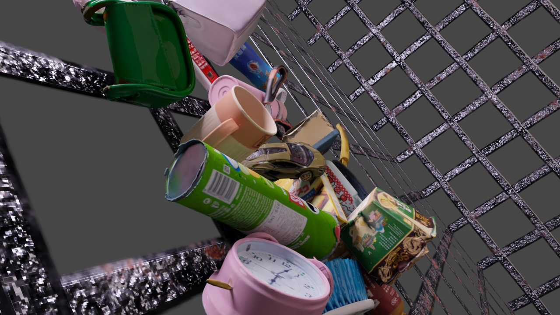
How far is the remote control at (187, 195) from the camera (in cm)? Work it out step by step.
Edges: (166, 181), (251, 228)
Actual span across the line of sight ≈ 12.1 cm
Span in the image = √((251 − 166)² + (228 − 181)²) = 97 px
Focal length ≈ 400 px
Distance from the camera = focal length × actual span / span in the image = 400 × 12.1 / 97 = 49.9 cm
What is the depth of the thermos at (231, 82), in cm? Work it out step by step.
Edges: (208, 91), (285, 107)
Actual span across the line of sight ≈ 15.3 cm
Span in the image = √((285 − 208)² + (107 − 91)²) = 79 px
Distance from the camera = focal length × actual span / span in the image = 400 × 15.3 / 79 = 77.5 cm
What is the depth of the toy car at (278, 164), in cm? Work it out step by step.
Edges: (241, 163), (325, 161)
Actual span across the line of sight ≈ 13.1 cm
Span in the image = √((325 − 241)² + (163 − 161)²) = 84 px
Distance from the camera = focal length × actual span / span in the image = 400 × 13.1 / 84 = 62.4 cm
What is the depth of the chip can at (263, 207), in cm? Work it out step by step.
Edges: (170, 166), (339, 238)
Actual span across the line of sight ≈ 21.7 cm
Span in the image = √((339 − 170)² + (238 − 166)²) = 184 px
Distance from the camera = focal length × actual span / span in the image = 400 × 21.7 / 184 = 47.2 cm
